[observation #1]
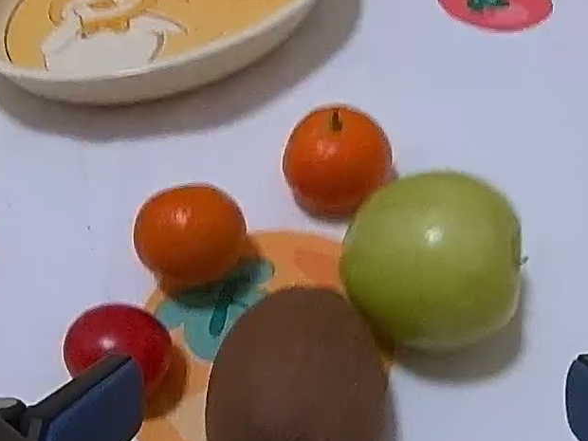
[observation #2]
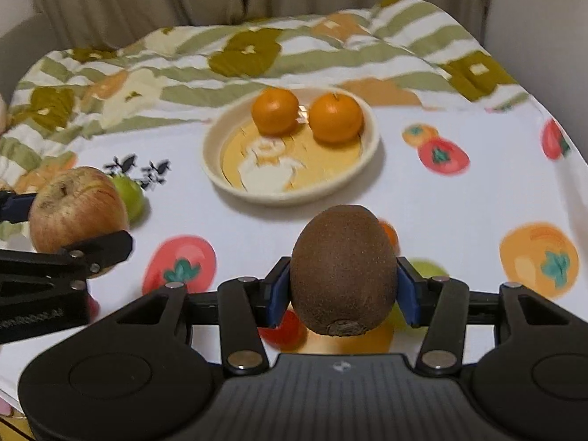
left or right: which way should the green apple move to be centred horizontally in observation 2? right
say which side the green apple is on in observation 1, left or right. right
